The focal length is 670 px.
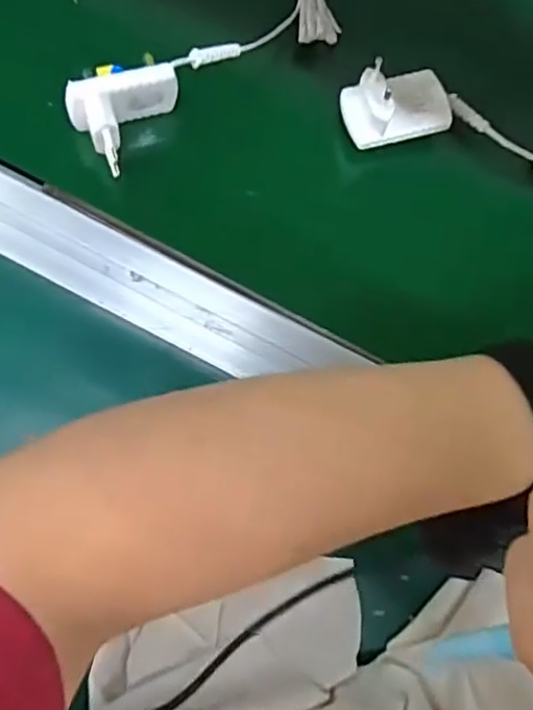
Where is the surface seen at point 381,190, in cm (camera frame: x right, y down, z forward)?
(7.3, -10.6, 41.6)

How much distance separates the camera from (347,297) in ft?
1.409

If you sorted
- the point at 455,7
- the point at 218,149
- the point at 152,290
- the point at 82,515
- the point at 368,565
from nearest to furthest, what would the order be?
the point at 82,515 → the point at 368,565 → the point at 152,290 → the point at 218,149 → the point at 455,7

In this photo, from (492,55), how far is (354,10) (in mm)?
111

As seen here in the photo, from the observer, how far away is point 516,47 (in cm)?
47.8

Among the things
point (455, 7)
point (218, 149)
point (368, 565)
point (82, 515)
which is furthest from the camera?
point (455, 7)

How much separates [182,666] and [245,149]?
10.87 inches

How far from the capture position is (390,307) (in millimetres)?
431

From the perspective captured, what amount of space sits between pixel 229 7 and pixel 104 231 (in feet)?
0.698

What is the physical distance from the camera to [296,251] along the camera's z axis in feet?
1.380

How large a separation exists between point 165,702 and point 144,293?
0.184 m

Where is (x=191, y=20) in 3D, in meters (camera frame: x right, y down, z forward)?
(-0.053, -0.237, 0.444)

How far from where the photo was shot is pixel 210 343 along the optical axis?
1.148ft

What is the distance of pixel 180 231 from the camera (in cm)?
40.2

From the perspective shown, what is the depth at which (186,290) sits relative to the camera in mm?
360

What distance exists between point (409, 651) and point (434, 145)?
0.918ft

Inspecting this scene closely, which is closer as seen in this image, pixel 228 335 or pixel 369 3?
pixel 228 335

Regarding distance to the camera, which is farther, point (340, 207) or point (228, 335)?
point (340, 207)

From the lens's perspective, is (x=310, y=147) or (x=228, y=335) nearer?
(x=228, y=335)

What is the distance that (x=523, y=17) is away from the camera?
472mm

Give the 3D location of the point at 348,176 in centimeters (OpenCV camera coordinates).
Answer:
(5.2, -11.4, 41.4)

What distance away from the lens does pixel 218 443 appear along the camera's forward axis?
0.230 m

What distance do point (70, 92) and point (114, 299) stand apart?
4.40 inches
